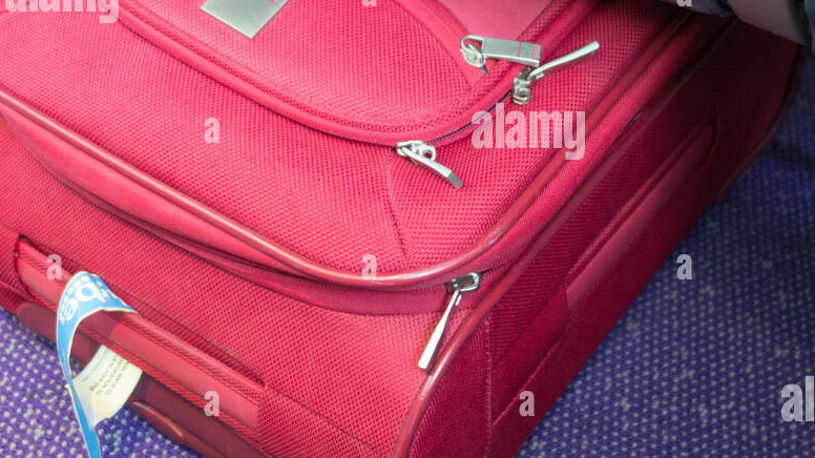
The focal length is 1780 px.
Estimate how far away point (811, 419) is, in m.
1.056
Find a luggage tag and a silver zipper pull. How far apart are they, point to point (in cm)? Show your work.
Luggage tag: pixel (97, 373), depth: about 98.5 cm
Silver zipper pull: pixel (442, 320), depth: about 88.5 cm
Offset across the image: about 19.9 cm
Depth offset = 98.5 - 88.5 = 10.0 cm
Total distance = sqrt(offset across the image^2 + depth offset^2) = sqrt(19.9^2 + 10.0^2) = 22.3 cm
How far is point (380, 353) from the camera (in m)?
0.890
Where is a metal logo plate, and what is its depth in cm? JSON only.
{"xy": [246, 1], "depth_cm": 92.4}
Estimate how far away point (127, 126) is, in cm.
90.6
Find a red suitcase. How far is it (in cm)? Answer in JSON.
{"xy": [333, 174], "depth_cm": 88.4}
